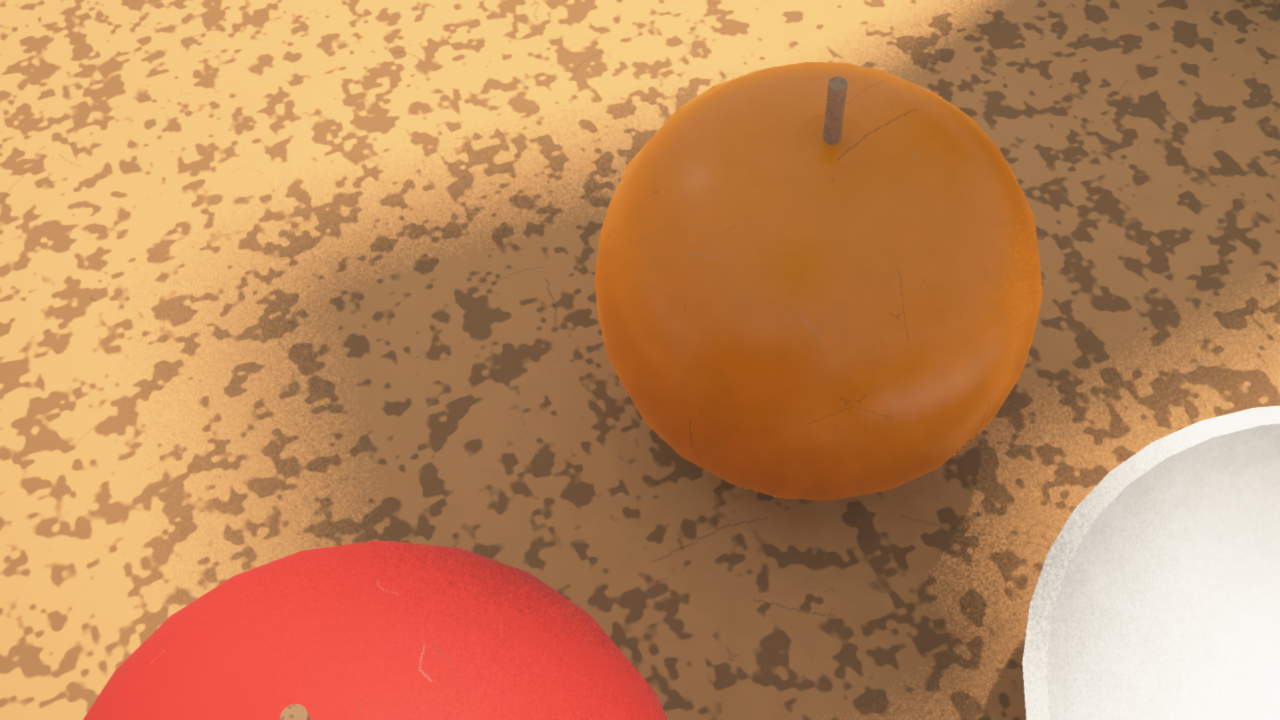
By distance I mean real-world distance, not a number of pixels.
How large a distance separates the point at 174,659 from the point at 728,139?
0.10m

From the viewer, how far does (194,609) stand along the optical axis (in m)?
0.16

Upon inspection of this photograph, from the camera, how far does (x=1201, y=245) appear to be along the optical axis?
0.27 meters

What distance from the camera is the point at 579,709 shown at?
15.1cm

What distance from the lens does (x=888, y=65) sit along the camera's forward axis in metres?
0.29

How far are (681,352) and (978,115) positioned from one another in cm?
11.7

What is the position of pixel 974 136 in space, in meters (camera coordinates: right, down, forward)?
(0.048, -0.032, 0.206)

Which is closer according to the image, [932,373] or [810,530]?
[932,373]

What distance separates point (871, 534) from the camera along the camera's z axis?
0.23 m

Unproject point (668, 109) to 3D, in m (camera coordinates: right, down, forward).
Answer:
(0.006, -0.050, 0.289)

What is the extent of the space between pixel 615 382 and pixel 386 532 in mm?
47

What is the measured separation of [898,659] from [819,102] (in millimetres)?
84

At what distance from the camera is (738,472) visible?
210mm

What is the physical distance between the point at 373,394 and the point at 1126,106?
0.16m

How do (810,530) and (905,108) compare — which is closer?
(905,108)

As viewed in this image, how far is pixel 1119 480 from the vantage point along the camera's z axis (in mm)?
205

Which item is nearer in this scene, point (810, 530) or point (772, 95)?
point (772, 95)

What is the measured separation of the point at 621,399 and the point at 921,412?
0.07 meters

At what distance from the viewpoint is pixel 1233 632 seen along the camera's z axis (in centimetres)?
21.6

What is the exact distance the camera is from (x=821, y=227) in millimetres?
191

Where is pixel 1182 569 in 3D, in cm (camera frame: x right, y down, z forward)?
(8.0, 3.1, 21.5)
